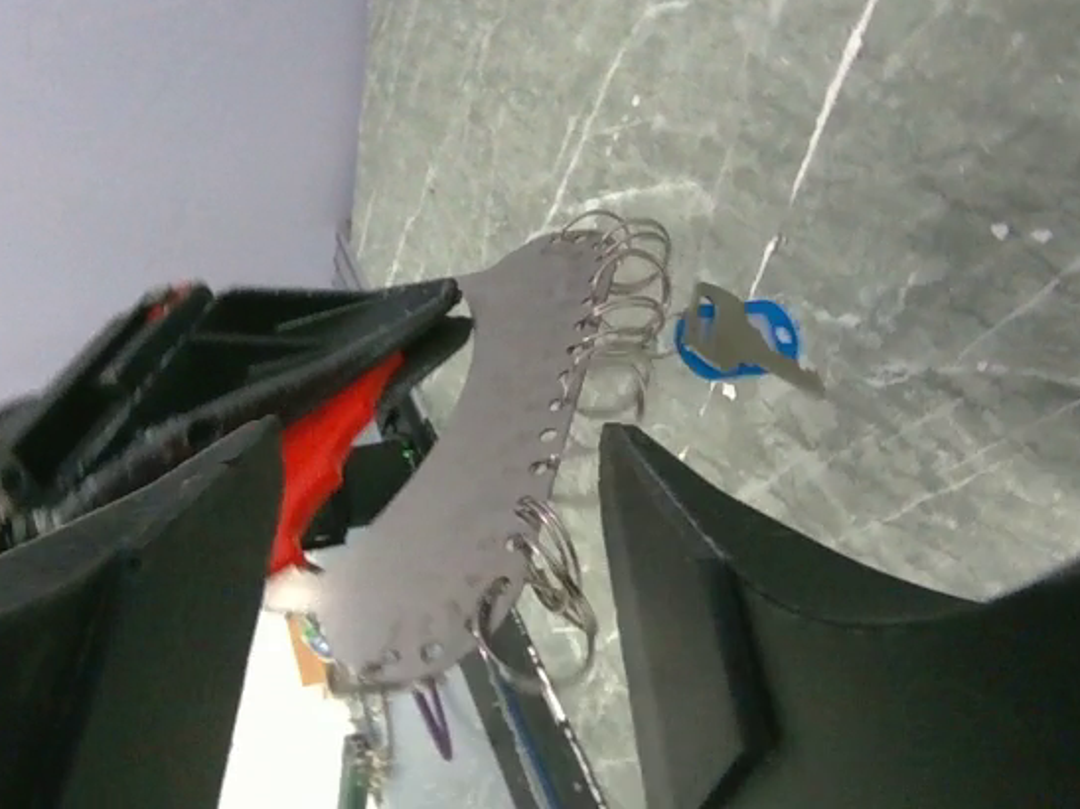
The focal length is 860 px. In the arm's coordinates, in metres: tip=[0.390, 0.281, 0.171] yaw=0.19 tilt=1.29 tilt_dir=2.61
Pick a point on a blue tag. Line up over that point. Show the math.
Blue tag: at (765, 314)
Spot straight below the gripper: (1060, 366)
Error right in the picture ≈ -0.103 m
Error up in the picture ≈ -0.004 m
Picture right, in the arm's axes = (cos(yaw), sin(yaw)) = (cos(0.19), sin(0.19)) = (0.982, 0.189)
Picture up, in the arm's axes = (-sin(yaw), cos(yaw)) = (-0.189, 0.982)
Move = error right * picture right + error up * picture up = -0.103 * (0.982, 0.189) + (-0.004) * (-0.189, 0.982) = (-0.100, -0.023) m
Target = tip + move = (0.390, 0.281) + (-0.100, -0.023) = (0.290, 0.258) m
Distance to move = sqrt((-0.100)^2 + (-0.023)^2) = 0.103 m
Lined up to begin with (within 0.02 m)? 0.103 >= 0.02, so no
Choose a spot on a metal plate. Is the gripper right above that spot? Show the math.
Metal plate: at (415, 571)
Spot straight below the gripper: (1060, 366)
Error right in the picture ≈ -0.018 m
Error up in the picture ≈ -0.033 m
Picture right, in the arm's axes = (cos(yaw), sin(yaw)) = (cos(0.19), sin(0.19)) = (0.982, 0.189)
Picture up, in the arm's axes = (-sin(yaw), cos(yaw)) = (-0.189, 0.982)
Move = error right * picture right + error up * picture up = -0.018 * (0.982, 0.189) + (-0.033) * (-0.189, 0.982) = (-0.011, -0.036) m
Target = tip + move = (0.390, 0.281) + (-0.011, -0.036) = (0.379, 0.245) m
Distance to move = sqrt((-0.011)^2 + (-0.036)^2) = 0.038 m
Lined up (within 0.02 m)? 0.038 >= 0.02, so no
